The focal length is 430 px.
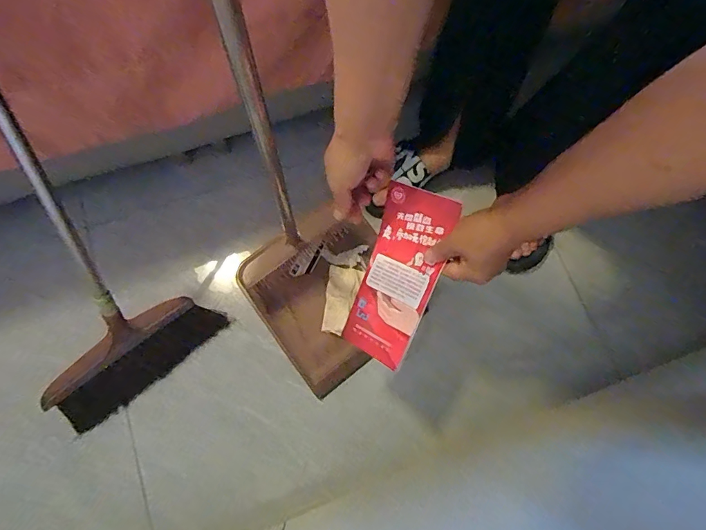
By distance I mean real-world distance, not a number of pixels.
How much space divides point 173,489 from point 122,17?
0.668 m

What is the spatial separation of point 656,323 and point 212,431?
0.797 m

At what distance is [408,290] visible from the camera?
0.505 meters

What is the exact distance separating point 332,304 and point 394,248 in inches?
10.05

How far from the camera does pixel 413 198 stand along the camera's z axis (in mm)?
489

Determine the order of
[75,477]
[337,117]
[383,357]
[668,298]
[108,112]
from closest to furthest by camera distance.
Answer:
[337,117] < [383,357] < [108,112] < [75,477] < [668,298]

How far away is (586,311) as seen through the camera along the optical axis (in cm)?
82.5

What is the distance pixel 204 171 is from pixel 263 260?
0.232 m

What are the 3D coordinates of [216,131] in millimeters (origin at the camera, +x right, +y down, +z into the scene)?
(-244, -237, 759)

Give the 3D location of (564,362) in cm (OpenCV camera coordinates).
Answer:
(39.2, 18.0, 78.9)

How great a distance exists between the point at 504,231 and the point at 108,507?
2.353 feet

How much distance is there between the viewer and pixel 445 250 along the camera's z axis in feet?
1.501

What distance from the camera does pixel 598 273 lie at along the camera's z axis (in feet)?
2.778

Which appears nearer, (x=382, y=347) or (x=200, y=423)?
(x=382, y=347)

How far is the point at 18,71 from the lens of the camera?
441 mm

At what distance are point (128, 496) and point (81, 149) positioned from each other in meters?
0.540

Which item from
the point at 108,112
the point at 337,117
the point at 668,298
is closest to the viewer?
the point at 337,117

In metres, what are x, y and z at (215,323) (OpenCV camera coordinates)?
(-0.240, 0.102, 0.744)

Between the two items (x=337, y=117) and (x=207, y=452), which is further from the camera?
(x=207, y=452)

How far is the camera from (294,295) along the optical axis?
743 millimetres

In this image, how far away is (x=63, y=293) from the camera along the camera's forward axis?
810 millimetres

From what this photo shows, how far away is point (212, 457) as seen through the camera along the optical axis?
705 mm

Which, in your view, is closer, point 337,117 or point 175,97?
point 337,117
